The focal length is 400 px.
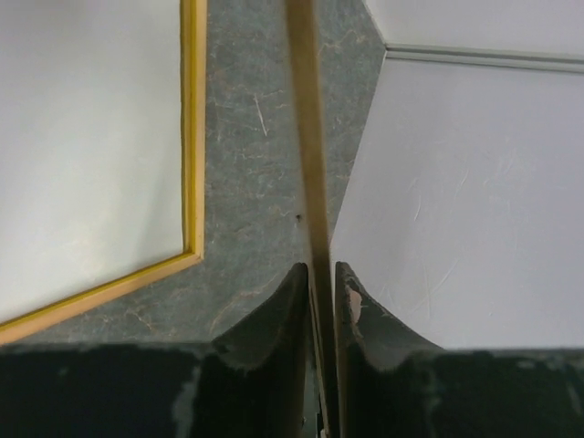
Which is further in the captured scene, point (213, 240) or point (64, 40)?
point (213, 240)

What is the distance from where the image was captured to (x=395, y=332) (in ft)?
0.263

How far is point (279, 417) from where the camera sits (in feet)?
0.252

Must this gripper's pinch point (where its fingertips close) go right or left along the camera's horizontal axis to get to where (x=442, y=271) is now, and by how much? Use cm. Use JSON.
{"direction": "right", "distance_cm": 30.9}

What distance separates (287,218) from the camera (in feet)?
2.377

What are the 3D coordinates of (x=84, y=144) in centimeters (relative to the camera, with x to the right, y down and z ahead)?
(-19.2, -6.9, 38.2)

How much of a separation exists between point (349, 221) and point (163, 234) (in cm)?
52.4

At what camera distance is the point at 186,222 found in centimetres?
50.7

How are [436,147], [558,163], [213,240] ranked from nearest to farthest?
[213,240] < [558,163] < [436,147]

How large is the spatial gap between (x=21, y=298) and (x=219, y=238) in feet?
0.833

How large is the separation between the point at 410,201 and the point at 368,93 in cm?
26.2

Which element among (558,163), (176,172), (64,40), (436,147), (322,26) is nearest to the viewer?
(64,40)

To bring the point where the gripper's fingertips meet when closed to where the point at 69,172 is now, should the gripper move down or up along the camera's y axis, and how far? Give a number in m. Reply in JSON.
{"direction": "up", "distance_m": 0.062}

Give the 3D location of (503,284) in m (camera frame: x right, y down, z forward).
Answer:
(0.426, 0.132, 0.758)

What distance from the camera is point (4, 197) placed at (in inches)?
13.24

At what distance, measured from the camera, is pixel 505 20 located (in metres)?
0.711

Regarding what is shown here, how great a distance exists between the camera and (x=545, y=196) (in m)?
0.746

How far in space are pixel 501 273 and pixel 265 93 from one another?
1.892ft

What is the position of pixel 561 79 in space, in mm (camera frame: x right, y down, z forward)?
(556, -287, 762)

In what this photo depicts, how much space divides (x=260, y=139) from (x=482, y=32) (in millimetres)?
531

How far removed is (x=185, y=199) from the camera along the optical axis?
49.7cm

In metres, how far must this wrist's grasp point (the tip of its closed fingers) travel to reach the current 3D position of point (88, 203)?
0.330

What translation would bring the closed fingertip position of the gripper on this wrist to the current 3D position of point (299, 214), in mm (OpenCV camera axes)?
(5, -27, 604)

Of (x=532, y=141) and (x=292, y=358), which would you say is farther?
(x=532, y=141)

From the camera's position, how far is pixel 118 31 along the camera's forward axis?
379 mm

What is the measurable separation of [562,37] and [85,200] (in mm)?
842

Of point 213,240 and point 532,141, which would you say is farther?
point 532,141
